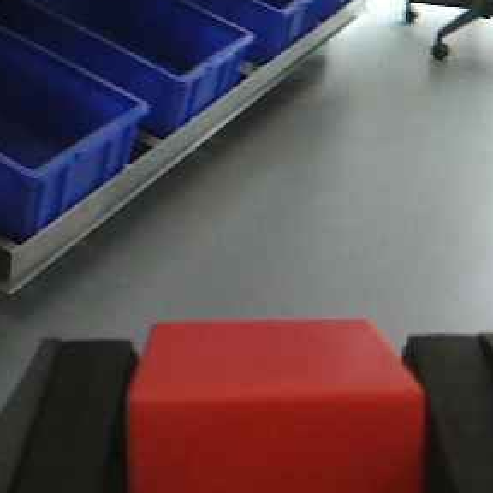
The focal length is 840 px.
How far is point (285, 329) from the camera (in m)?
0.11
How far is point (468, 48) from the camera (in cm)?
310.6
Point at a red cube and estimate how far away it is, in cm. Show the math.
Pixel: (276, 430)
Opposite edges: (129, 460), (421, 460)
Span in the image = 421 − 129 = 292 px
Physical span ≈ 3.3 cm
Distance from the camera = focal length × physical span ÷ span in the image = 840 × 3.3 ÷ 292 = 9.5 cm
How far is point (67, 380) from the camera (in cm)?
10.3
